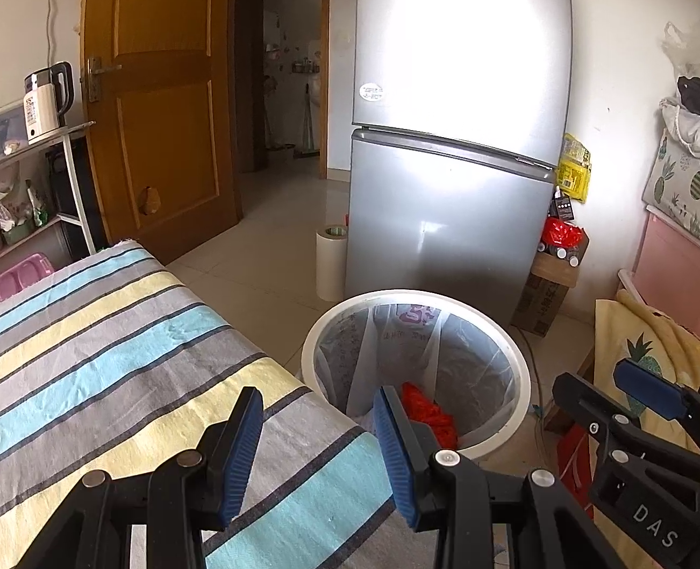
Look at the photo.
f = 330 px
[request] Could you work out the distance between the spot at pixel (171, 79) and the spot at pixel (454, 361), in centimeters?
[reply] approx. 146.8 cm
[request] closer one? the spot at pixel (349, 486) / the spot at pixel (171, 79)
[reply] the spot at pixel (349, 486)
[request] Tell me whether the spot at pixel (454, 361) is closer to the camera than the spot at pixel (153, 132). Return a boolean.
[reply] true
[request] whats closer to the camera the spot at pixel (526, 279) or the spot at pixel (385, 491)
[reply] the spot at pixel (385, 491)
[request] Checking: how far is the spot at pixel (385, 491) from the spot at pixel (349, 486), in centimeters?
[reply] approx. 2.2 cm
[request] Quick one: depth of the spot at pixel (318, 65), in centimeters?
[reply] approx. 320.8 cm
